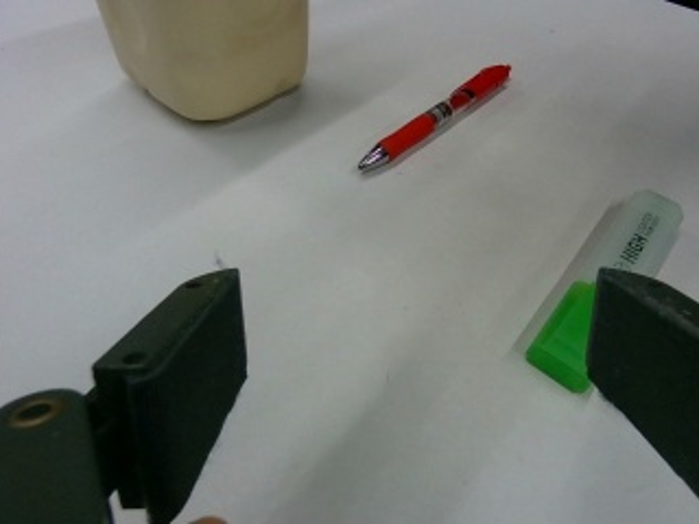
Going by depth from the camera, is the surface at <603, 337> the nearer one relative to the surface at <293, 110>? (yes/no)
yes
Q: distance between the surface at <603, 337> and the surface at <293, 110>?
approximately 8.7 inches
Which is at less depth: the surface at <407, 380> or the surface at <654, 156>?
the surface at <407, 380>
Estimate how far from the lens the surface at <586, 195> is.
approximately 9.4 inches
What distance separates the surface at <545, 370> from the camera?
approximately 6.6 inches
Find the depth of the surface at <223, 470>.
approximately 5.7 inches
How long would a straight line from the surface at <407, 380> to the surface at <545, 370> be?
approximately 2.0 inches
